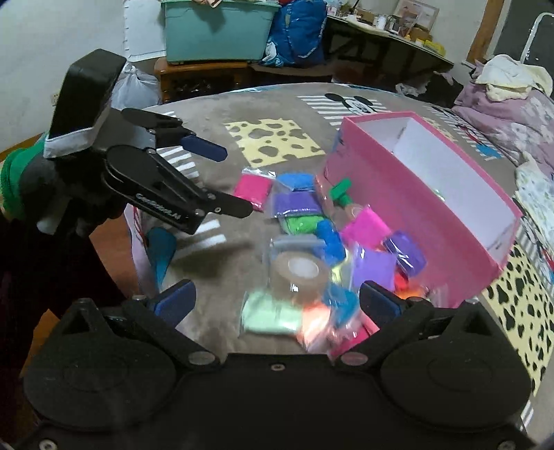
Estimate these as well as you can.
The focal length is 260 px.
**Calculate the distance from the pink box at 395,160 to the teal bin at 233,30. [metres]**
0.971 m.

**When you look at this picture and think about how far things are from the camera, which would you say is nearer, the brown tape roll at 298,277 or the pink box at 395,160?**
The brown tape roll.

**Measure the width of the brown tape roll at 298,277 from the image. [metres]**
0.050 m.

